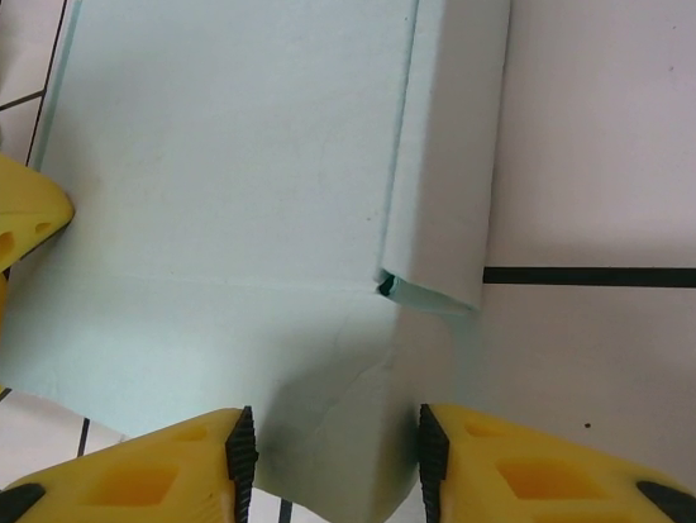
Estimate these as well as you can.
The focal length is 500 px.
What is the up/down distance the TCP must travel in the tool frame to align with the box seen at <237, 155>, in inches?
Shift 1.5 inches up to line up.
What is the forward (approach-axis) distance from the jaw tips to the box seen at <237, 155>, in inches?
About 1.9 inches, forward only.
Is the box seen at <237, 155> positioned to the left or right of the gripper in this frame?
Left, I think.
